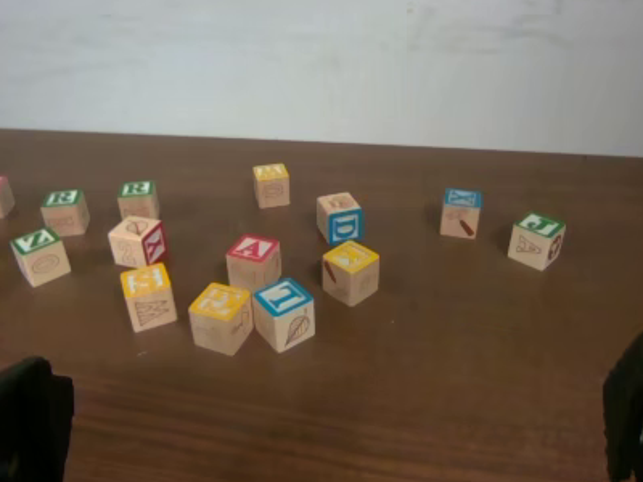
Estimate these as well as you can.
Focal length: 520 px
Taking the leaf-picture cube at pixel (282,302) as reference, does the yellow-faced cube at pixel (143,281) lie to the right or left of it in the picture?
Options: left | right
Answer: left
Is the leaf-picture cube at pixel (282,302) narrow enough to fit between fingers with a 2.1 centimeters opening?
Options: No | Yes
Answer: No
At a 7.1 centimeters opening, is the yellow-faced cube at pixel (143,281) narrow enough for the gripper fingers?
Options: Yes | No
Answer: Yes
